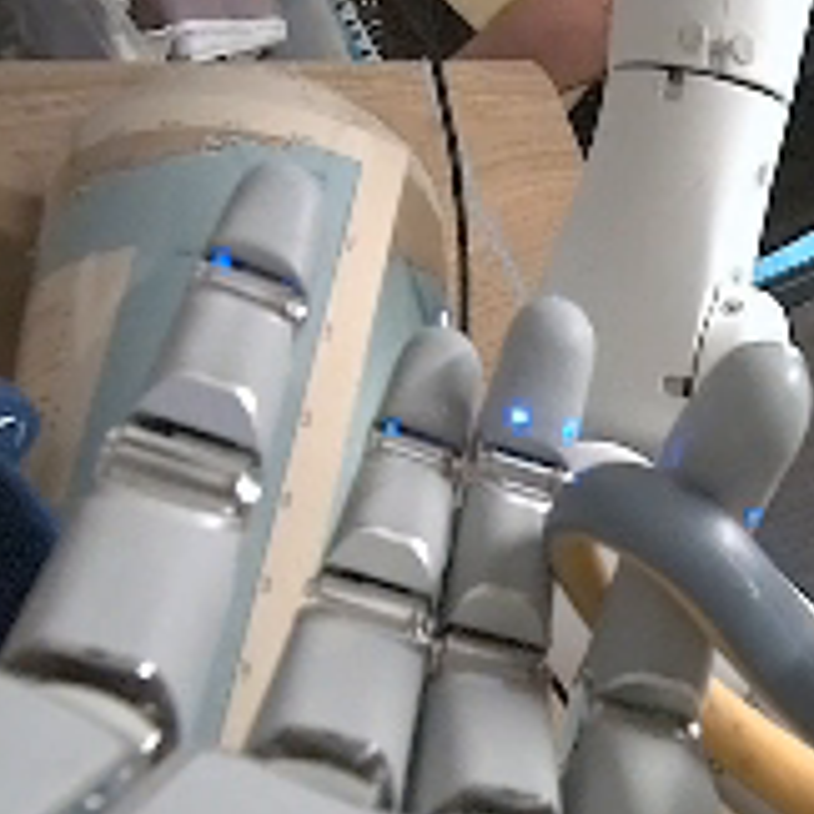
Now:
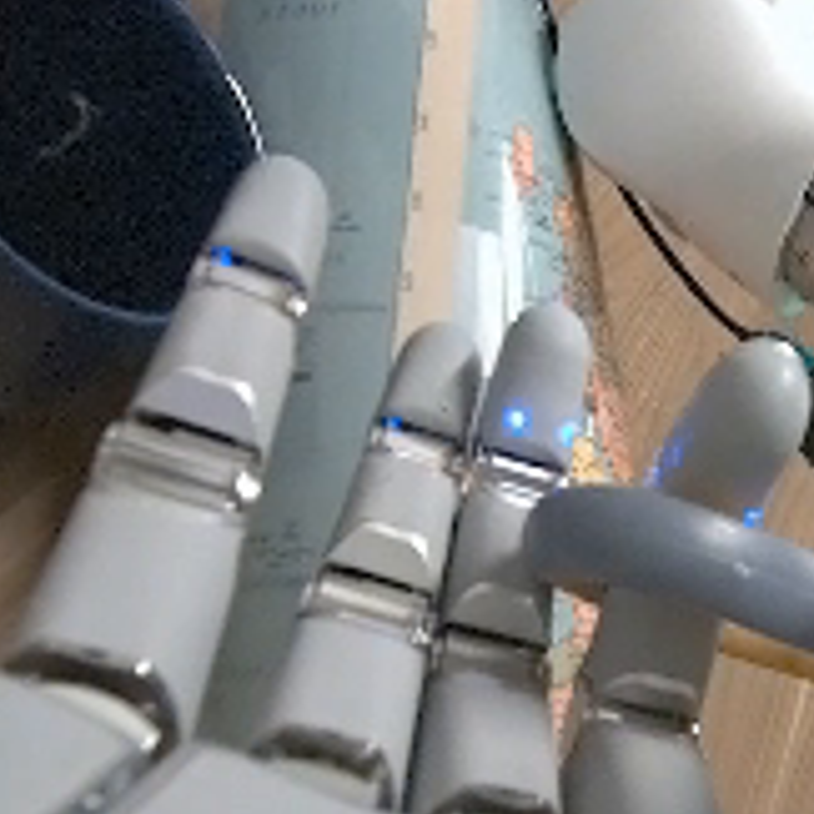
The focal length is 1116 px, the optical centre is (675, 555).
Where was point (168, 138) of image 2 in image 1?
out of view
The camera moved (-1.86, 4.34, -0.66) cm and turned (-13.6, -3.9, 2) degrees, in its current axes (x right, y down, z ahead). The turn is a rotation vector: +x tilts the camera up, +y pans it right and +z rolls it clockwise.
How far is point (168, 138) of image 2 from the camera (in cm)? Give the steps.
Same point in image 1: out of view, so can't triangulate
Estimated depth: about 26.5 cm
